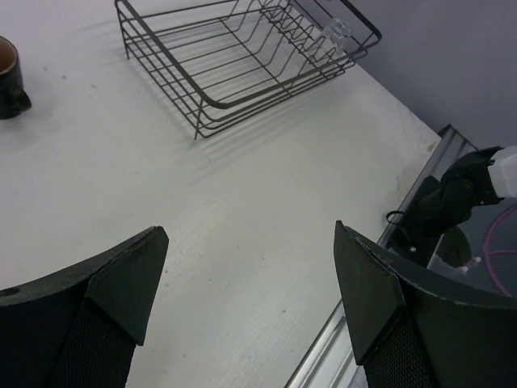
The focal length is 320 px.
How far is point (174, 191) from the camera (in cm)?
41.5
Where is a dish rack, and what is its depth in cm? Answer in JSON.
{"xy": [227, 60], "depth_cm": 56.3}
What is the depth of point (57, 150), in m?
0.39
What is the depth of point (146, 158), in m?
0.42
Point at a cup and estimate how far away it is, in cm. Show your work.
Position in the image: (14, 101)
Opposite edges: (15, 48), (15, 115)
Size in the image = 115 - 48 = 67 px
True size ≈ 7.9 cm
Depth = focal length × true size / size in the image = 320 × 7.9 / 67 = 37.7 cm
